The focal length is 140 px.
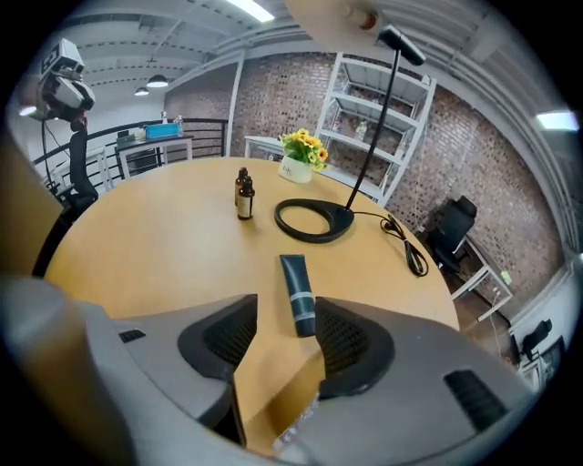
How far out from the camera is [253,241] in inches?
8.86

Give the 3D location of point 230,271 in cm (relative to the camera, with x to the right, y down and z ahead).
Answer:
(-7.8, 5.8, 17.2)

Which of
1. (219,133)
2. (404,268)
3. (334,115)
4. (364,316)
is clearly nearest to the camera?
(364,316)

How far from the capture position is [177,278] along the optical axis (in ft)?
0.464

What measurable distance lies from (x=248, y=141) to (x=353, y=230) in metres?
1.978

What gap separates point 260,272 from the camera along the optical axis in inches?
7.17

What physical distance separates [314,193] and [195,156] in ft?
10.417

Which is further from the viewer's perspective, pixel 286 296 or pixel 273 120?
pixel 273 120

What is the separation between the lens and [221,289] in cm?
14.9

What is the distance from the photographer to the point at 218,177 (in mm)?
406

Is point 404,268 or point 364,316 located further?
point 404,268

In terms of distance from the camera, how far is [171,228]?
0.199m

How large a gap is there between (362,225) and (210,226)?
371 millimetres

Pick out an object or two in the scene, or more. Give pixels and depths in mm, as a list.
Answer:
- dark tube (296,294): 148 mm

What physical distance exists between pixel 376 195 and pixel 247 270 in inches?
65.75

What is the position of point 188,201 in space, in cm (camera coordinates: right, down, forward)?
(-22.8, -6.1, 26.9)

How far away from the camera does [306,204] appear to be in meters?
0.352

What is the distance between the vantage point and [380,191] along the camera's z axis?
62.06 inches
